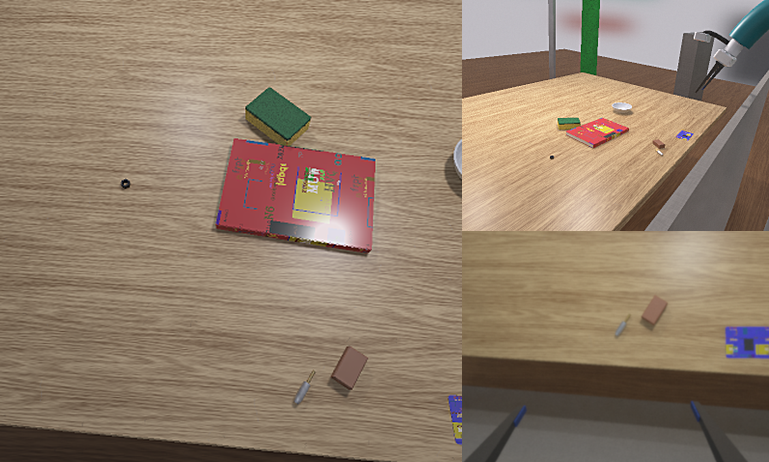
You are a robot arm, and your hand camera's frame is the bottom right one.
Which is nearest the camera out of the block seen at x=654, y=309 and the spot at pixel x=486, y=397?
the block seen at x=654, y=309
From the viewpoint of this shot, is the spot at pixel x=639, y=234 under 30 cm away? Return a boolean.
false
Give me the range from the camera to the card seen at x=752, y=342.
37.6 cm
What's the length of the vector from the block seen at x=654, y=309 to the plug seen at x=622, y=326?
6.4 cm
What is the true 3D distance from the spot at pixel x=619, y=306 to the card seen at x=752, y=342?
23.9 cm
